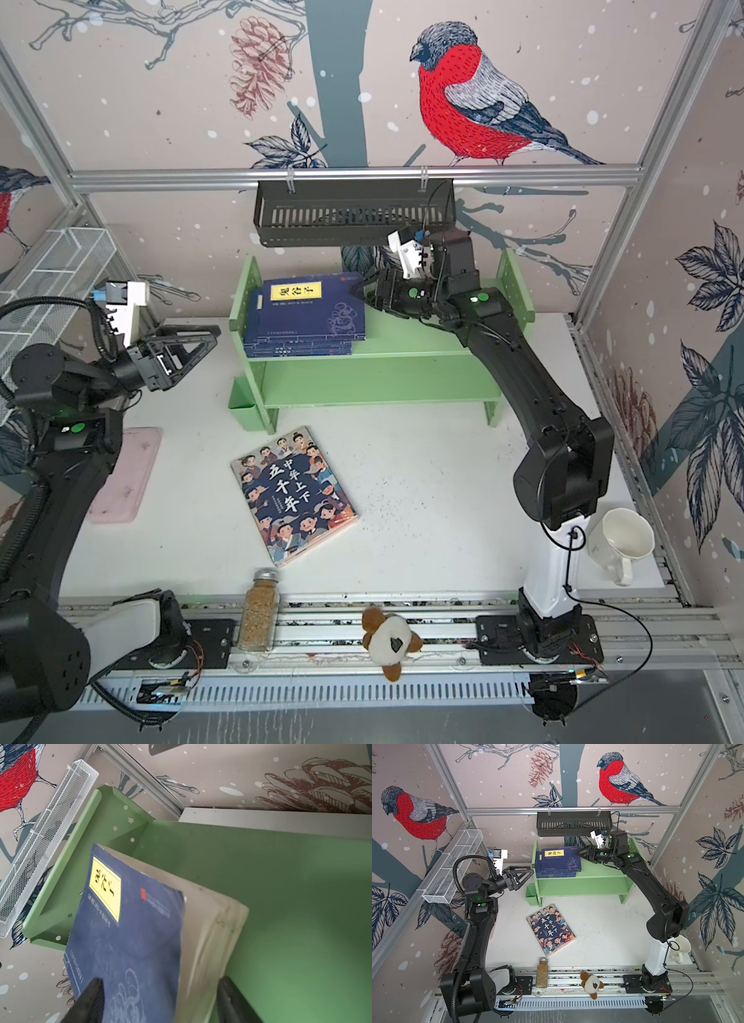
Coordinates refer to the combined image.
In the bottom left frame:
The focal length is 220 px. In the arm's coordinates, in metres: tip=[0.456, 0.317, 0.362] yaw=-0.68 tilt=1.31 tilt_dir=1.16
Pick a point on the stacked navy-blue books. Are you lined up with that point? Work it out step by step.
Stacked navy-blue books: pixel (126, 940)
Going straight down, the gripper lands at: (242, 1010)
Error right in the picture ≈ -0.048 m
Error up in the picture ≈ 0.039 m
Picture right, in the arm's axes = (cos(yaw), sin(yaw)) = (cos(-0.68), sin(-0.68)) = (0.778, -0.629)
Picture up, in the arm's axes = (-sin(yaw), cos(yaw)) = (0.629, 0.778)
Move = error right × picture right + error up × picture up = -0.048 × (0.778, -0.629) + 0.039 × (0.629, 0.778) = (-0.013, 0.061) m
New position = tip + move = (0.456, 0.317) + (-0.013, 0.061) = (0.443, 0.378) m
Distance to move = √((-0.013)² + 0.061²) = 0.062 m
Lined up (within 0.02 m)? 0.062 ≥ 0.02, so no
